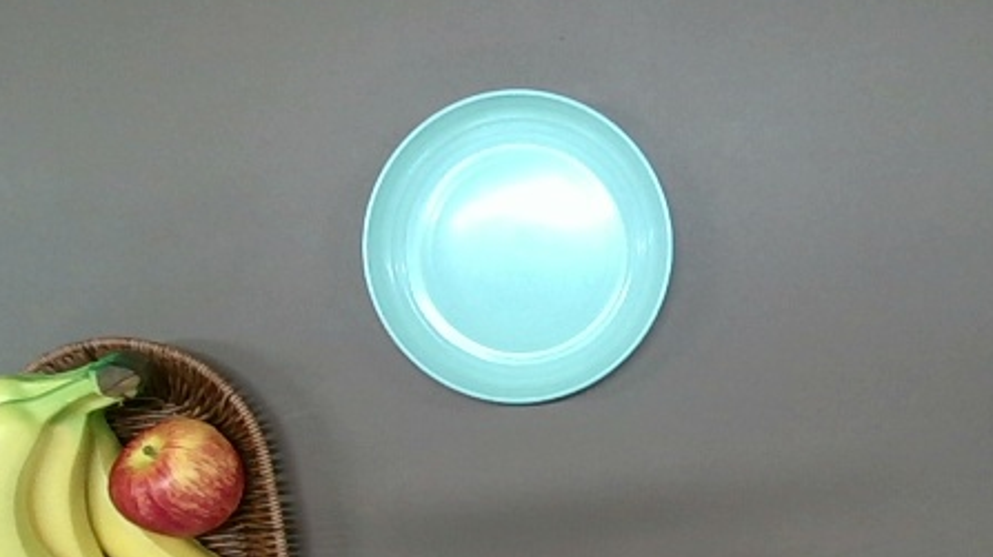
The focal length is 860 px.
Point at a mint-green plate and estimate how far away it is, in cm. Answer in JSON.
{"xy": [518, 240], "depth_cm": 56.3}
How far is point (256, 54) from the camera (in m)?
0.568
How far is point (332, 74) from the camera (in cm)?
56.7
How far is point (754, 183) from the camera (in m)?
0.560
